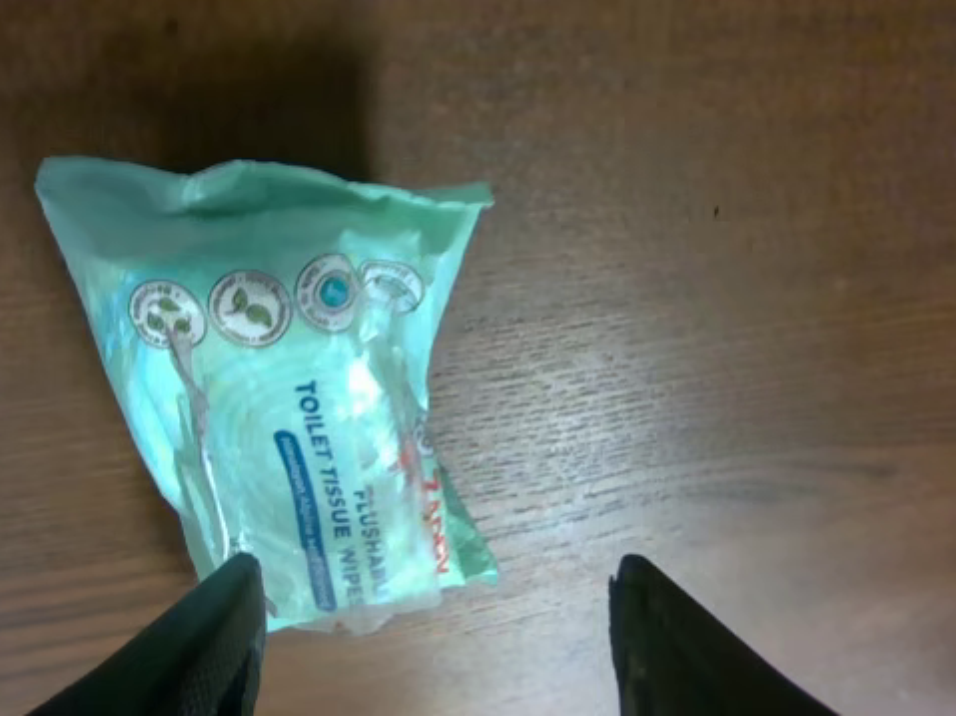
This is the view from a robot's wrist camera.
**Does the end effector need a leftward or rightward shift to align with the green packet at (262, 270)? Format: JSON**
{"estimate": "left"}

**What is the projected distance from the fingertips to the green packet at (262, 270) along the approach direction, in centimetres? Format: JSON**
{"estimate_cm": 3.2}

